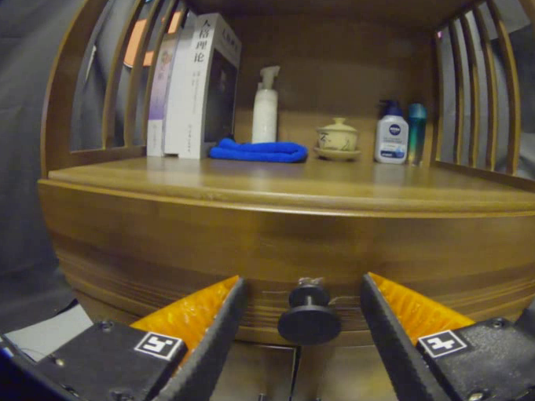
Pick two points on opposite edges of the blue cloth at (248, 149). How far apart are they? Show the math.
True span ≈ 13.6 cm
Opposite edges: (212, 148), (306, 153)
Apparent span = √((306 - 212)² + (153 - 148)²) = 94 px
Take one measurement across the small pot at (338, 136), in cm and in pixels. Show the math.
True span ≈ 6.6 cm
Opposite edges: (318, 134), (357, 134)
Apparent span = 357 - 318 = 39 px
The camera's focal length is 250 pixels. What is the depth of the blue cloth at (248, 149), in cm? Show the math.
Distance = focal length · true span / apparent span = 250 · 13.6 / 94 = 36.2 cm
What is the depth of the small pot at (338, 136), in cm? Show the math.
Distance = focal length · true span / apparent span = 250 · 6.6 / 39 = 42.3 cm
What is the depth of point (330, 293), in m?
0.152
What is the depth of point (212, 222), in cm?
14.5
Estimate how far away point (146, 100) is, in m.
0.322
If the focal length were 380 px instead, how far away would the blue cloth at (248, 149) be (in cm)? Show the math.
Distance = focal length · true span / apparent span = 380 · 13.6 / 94 = 55.0 cm
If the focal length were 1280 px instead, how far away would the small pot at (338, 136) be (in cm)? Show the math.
Distance = focal length · true span / apparent span = 1280 · 6.6 / 39 = 216.6 cm
